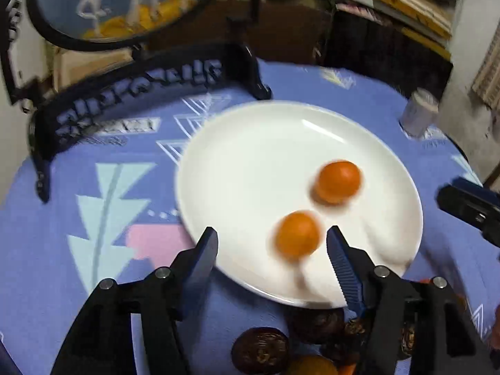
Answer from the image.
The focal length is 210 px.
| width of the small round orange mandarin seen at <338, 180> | 4.0 cm |
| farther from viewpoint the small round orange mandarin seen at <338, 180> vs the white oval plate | The white oval plate |
